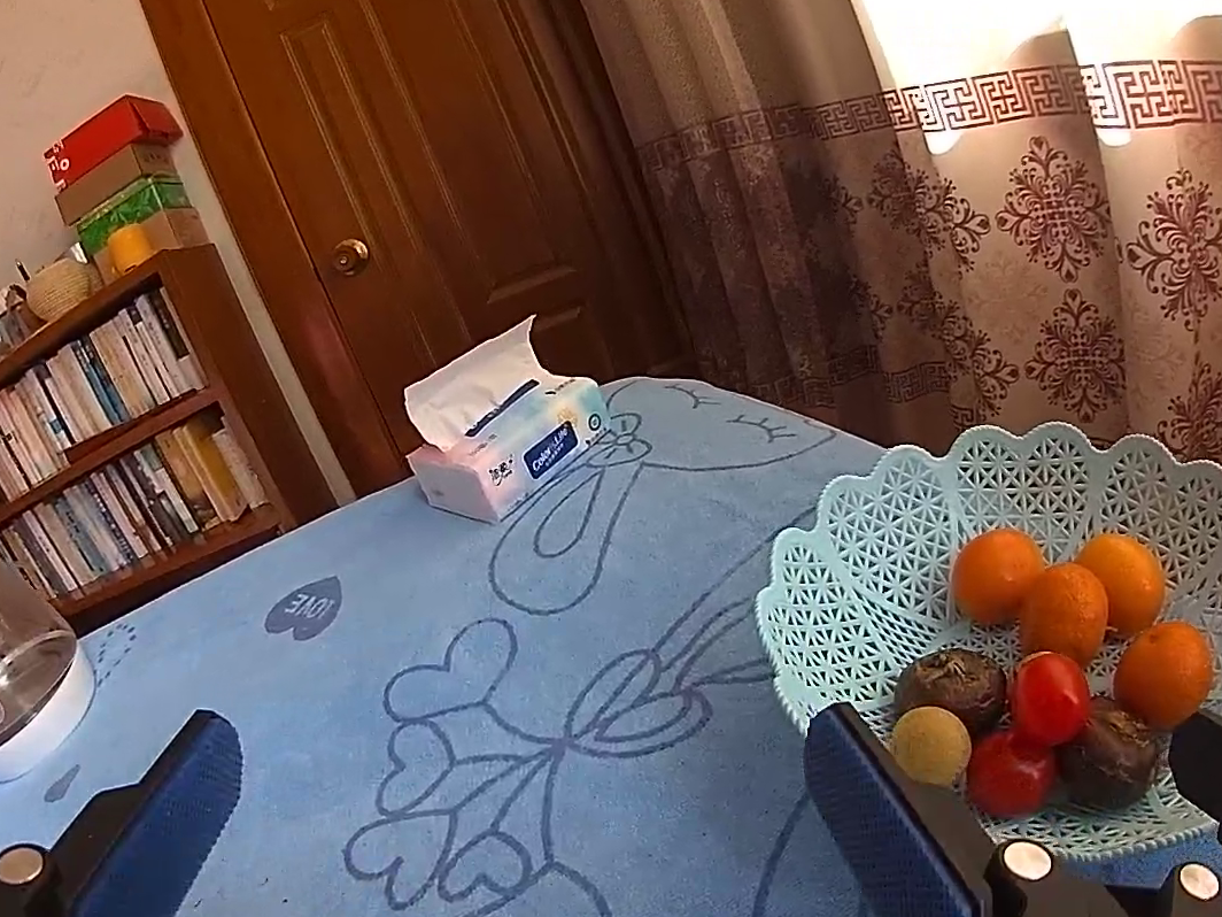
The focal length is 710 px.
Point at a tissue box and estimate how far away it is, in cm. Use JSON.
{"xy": [481, 476], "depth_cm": 46.9}
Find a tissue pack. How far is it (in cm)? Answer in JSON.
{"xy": [501, 424], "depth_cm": 49.7}
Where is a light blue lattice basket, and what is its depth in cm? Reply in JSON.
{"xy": [858, 595], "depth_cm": 26.0}
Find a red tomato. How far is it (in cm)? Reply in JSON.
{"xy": [1049, 694], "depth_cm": 15.5}
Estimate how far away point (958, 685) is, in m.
0.198
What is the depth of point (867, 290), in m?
0.896
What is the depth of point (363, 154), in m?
1.241
